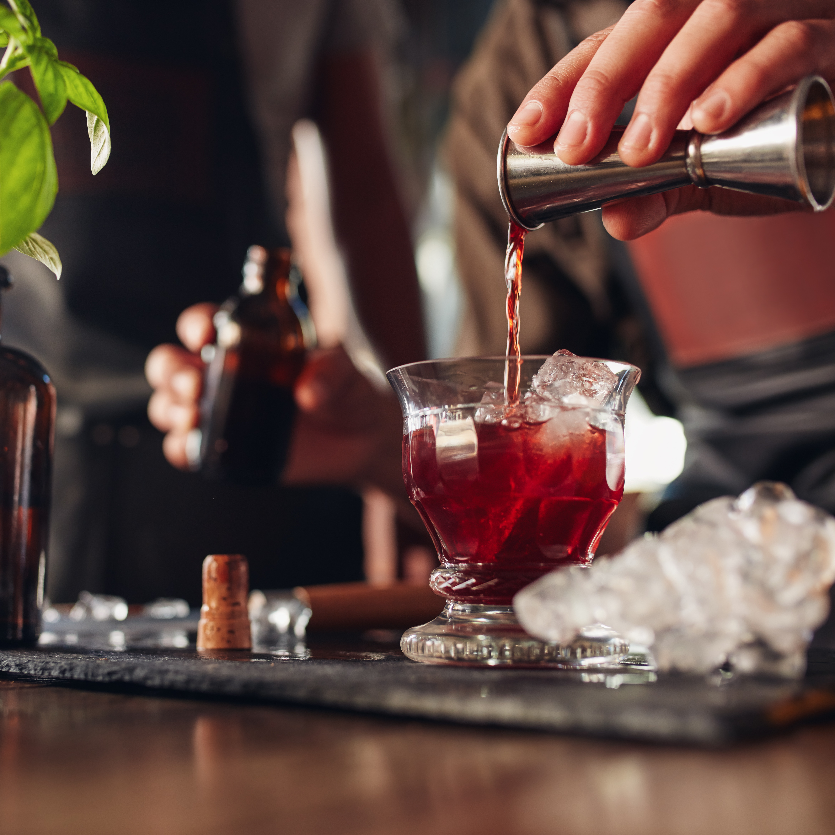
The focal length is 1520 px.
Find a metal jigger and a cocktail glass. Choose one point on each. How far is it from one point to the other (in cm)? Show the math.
Metal jigger: at (691, 158), depth ≈ 50.2 cm
Cocktail glass: at (509, 497), depth ≈ 51.6 cm
Offset across the image ≈ 12.7 cm
Depth offset = 51.6 - 50.2 = 1.4 cm
Straight-line distance = √(offset across the image² + depth offset²) = √(12.7² + 1.4²) = 12.8 cm
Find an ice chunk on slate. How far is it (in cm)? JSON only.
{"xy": [708, 587], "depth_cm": 40.4}
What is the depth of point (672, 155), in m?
0.506
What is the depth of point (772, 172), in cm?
47.2
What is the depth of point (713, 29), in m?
0.507
